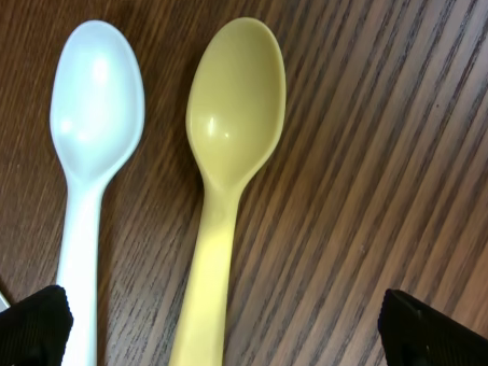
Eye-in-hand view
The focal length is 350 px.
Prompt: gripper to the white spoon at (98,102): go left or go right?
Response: The white spoon at (98,102)? left.

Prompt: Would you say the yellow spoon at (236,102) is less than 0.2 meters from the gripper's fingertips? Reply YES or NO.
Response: YES.

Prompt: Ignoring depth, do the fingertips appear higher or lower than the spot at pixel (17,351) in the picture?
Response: The fingertips are higher in the picture.

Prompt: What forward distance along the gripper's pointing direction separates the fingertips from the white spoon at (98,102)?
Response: Still 4.7 centimeters.

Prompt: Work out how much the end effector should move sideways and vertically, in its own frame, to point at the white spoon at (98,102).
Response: It's 4.3 centimeters left and 4.4 centimeters up in the gripper's frame.

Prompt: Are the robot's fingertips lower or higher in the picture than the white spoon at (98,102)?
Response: In the picture, the robot's fingertips appear lower than the white spoon at (98,102).

